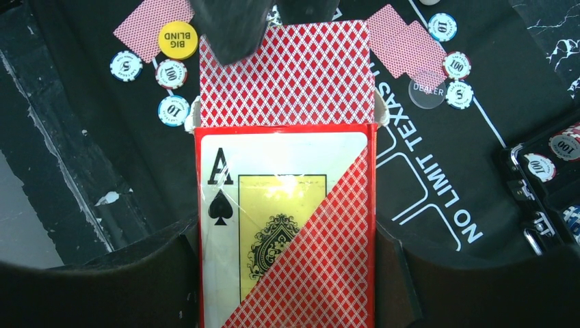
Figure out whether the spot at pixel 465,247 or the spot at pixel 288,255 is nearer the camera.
Closer: the spot at pixel 288,255
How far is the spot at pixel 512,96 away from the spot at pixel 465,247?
I'd say 21.7 centimetres.
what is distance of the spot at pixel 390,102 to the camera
Looks like 39.2 centimetres.
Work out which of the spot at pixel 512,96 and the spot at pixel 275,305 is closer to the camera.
the spot at pixel 275,305
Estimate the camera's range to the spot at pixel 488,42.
40.6 centimetres or so.
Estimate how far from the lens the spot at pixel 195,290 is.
7.3 centimetres.
